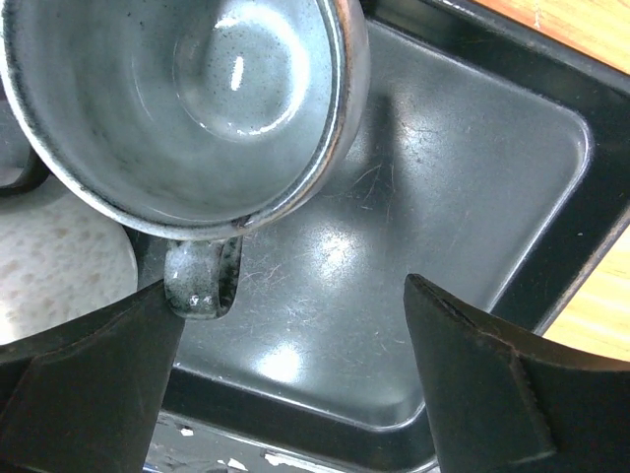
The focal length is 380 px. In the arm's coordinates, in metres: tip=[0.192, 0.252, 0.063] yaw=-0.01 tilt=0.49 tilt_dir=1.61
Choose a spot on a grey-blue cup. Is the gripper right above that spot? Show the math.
Grey-blue cup: at (187, 89)
Spot straight below the gripper: (302, 236)
Offset right in the picture ≈ -0.049 m
Offset up in the picture ≈ 0.071 m
Picture right, in the arm's axes = (cos(yaw), sin(yaw)) = (cos(-0.01), sin(-0.01)) = (1.000, -0.010)
Picture up, in the arm's axes = (-sin(yaw), cos(yaw)) = (0.010, 1.000)
Move = offset right * picture right + offset up * picture up = -0.049 * (1.000, -0.010) + 0.071 * (0.010, 1.000) = (-0.048, 0.071) m
Target = tip + move = (0.192, 0.252) + (-0.048, 0.071) = (0.144, 0.323) m
Length of the move = sqrt((-0.048)^2 + 0.071^2) = 0.086 m
Lined up (within 0.02 m)? 0.086 >= 0.02, so no
